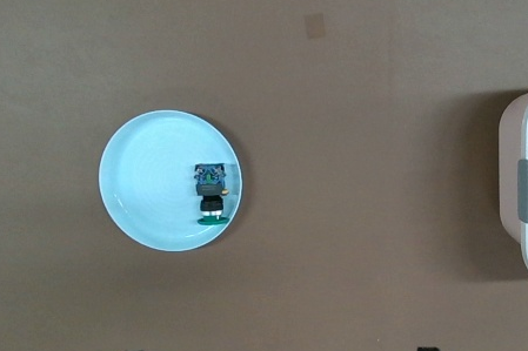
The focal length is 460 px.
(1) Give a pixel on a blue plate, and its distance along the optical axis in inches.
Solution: 138,181, 23.7 inches
